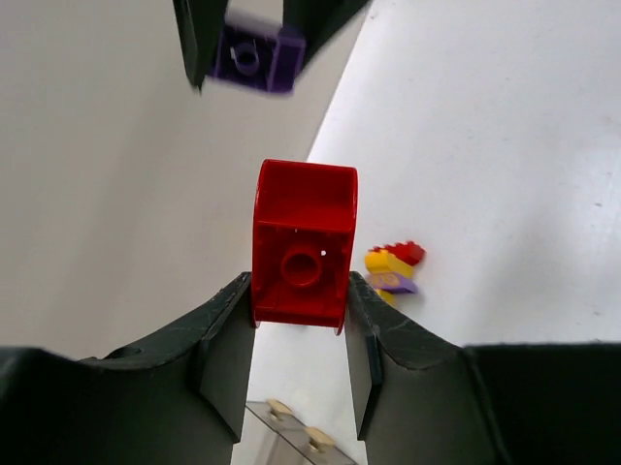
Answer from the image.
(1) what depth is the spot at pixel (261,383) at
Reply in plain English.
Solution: Around 583 mm.
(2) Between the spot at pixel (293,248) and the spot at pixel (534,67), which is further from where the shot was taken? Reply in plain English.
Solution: The spot at pixel (534,67) sits farther back.
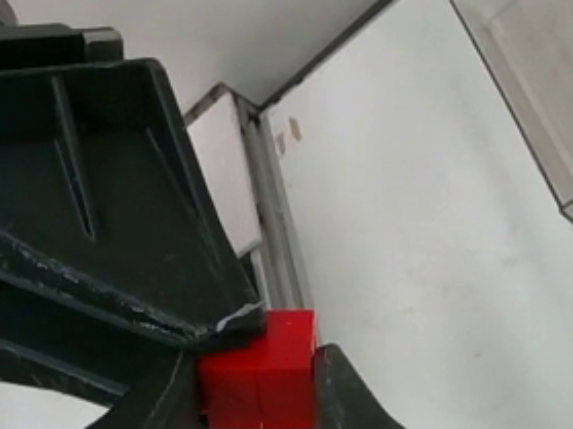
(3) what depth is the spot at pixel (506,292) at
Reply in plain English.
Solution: Around 522 mm.
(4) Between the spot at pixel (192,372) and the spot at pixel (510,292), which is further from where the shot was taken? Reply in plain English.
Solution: The spot at pixel (510,292) sits farther back.
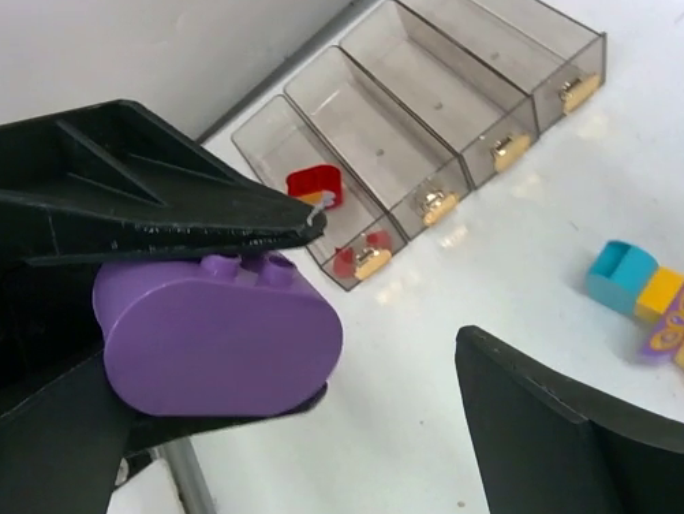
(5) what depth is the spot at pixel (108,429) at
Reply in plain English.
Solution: Around 120 mm.
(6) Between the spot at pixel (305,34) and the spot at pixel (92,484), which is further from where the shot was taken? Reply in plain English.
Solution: The spot at pixel (305,34) sits farther back.
